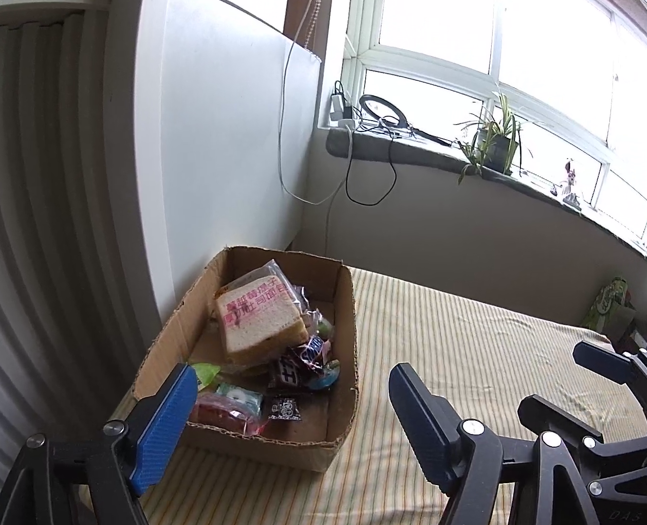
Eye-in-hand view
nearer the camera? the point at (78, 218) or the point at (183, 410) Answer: the point at (183, 410)
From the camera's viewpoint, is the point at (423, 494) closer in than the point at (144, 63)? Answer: no
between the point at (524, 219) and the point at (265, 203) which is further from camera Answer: the point at (524, 219)
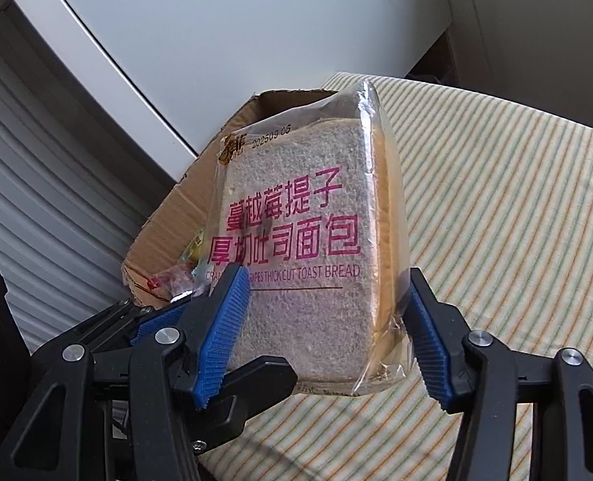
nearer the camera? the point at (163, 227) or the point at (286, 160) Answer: the point at (286, 160)
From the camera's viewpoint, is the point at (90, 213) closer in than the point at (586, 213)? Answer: no
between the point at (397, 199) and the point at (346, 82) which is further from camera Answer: the point at (346, 82)
